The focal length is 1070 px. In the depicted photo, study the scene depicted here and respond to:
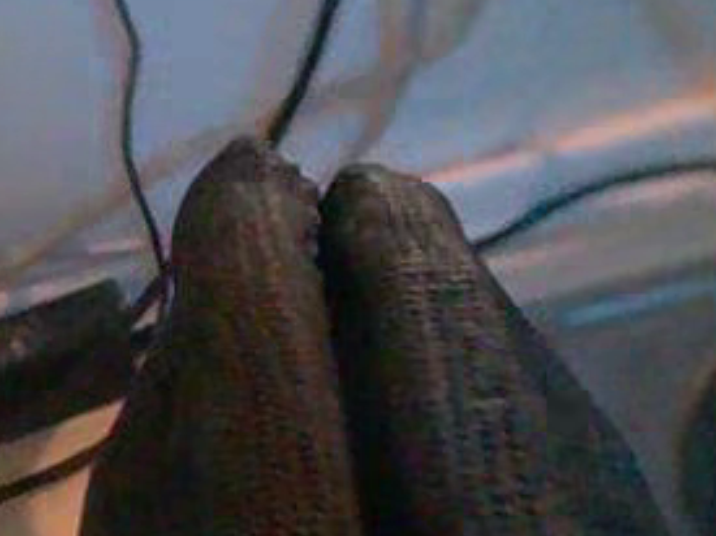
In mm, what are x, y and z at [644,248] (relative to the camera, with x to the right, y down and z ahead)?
(119, -9, 465)

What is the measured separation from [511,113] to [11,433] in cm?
26.1

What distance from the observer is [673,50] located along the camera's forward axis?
47.1 centimetres

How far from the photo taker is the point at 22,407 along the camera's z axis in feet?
1.470

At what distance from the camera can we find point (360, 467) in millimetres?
70

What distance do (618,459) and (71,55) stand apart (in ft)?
1.325

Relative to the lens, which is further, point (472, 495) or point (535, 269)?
point (535, 269)

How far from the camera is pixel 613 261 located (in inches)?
18.08

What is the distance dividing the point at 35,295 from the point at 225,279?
0.433 m

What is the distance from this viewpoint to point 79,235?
473mm

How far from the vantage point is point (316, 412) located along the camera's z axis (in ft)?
0.218

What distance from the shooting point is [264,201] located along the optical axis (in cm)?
8.4

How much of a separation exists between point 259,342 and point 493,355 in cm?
1.5

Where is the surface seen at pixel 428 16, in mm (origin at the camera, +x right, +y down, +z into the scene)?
(30, -107, 447)

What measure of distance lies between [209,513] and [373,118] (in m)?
0.416

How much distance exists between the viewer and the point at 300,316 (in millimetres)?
73

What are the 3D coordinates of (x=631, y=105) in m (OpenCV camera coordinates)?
(0.121, -0.073, 0.484)

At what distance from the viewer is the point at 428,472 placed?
6.5 centimetres
